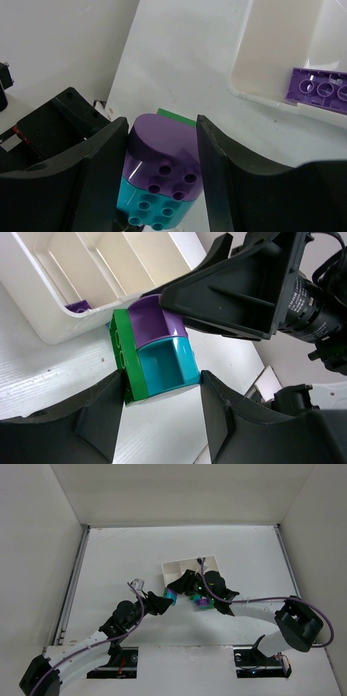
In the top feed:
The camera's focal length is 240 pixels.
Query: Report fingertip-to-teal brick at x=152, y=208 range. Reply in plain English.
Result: Distance is 5.6 centimetres.
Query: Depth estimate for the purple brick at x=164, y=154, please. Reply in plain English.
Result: About 13.2 centimetres.
